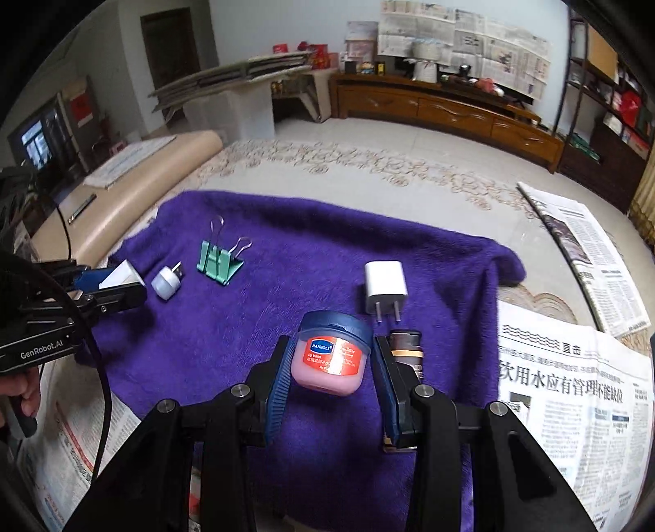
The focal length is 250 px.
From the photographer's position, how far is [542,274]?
19.7 cm

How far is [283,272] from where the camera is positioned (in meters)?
0.207

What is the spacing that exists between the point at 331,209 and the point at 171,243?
7.04 inches

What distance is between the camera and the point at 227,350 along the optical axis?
6.54 inches

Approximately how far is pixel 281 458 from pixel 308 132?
1.822 meters

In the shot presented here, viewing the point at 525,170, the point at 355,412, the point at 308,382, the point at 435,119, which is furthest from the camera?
the point at 435,119

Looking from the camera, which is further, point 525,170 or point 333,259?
point 525,170

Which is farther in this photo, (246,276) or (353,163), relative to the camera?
(353,163)

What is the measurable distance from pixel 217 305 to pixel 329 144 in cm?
32.7

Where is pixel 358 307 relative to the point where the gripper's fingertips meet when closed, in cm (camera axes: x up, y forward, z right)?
(1.6, 5.4, 1.8)

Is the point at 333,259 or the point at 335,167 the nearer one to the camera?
the point at 333,259

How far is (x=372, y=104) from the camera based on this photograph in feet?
5.014

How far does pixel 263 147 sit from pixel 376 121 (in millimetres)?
1630

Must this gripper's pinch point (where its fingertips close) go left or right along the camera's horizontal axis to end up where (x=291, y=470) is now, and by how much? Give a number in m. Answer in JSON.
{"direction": "left", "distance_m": 0.025}

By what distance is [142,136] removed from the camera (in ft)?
7.441

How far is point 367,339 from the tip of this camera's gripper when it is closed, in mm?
23

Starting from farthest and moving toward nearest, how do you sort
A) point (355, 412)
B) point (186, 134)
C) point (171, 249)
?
1. point (186, 134)
2. point (171, 249)
3. point (355, 412)

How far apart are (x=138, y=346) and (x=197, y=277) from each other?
0.086 meters

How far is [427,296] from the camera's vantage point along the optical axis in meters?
0.184

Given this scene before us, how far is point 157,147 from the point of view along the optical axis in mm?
384

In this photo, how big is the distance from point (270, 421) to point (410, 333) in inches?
4.50

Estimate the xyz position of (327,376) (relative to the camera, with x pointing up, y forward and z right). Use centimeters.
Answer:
(-4.1, 10.2, -0.2)

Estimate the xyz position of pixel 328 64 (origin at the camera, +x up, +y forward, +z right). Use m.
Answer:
(1.747, 1.489, -0.028)

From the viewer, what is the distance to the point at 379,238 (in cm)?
20.2

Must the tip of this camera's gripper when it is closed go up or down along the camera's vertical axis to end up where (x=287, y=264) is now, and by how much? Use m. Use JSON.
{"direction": "up", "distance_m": 0.049}

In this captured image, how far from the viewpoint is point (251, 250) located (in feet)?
0.741

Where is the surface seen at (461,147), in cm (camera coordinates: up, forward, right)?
(87.0, 134.0, 84.8)
